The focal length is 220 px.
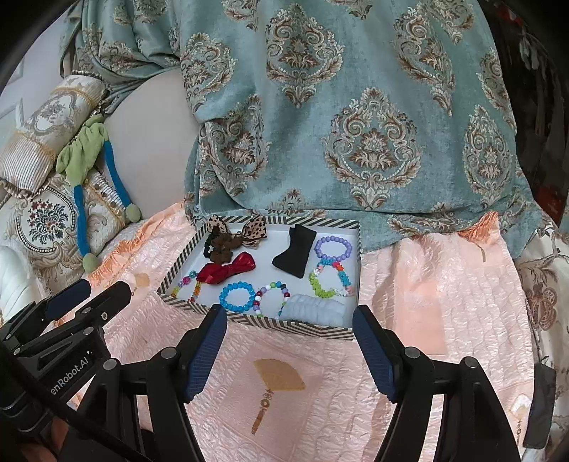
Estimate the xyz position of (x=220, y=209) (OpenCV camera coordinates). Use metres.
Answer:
(-0.168, -0.109, 0.531)

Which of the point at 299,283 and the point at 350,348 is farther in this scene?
the point at 299,283

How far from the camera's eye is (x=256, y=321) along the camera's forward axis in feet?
0.937

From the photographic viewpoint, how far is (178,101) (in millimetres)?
452

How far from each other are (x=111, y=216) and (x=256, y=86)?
0.663 meters

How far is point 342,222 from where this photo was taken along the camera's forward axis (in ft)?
1.342

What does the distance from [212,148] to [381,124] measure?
0.372m

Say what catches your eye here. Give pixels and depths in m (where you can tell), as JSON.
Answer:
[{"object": "red glossy bow", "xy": [228, 272], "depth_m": 0.372}, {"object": "leopard-print bow", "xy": [254, 229], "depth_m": 0.439}, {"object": "black fabric bow", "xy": [293, 258], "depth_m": 0.364}, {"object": "loose multicoloured strand", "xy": [186, 281]}, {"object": "bed", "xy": [409, 302], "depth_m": 0.291}]

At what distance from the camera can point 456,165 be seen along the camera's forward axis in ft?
1.061

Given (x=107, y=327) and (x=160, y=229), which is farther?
(x=160, y=229)

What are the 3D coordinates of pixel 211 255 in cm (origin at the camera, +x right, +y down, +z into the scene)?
(-14.6, 0.6, 41.3)

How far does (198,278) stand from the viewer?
0.370 metres

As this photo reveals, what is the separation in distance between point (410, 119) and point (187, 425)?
508 mm

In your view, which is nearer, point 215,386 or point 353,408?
point 353,408

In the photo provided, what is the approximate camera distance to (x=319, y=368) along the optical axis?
0.245 metres

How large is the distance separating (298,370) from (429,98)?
51.1cm

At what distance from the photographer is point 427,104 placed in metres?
0.283

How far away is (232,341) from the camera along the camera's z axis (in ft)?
0.945
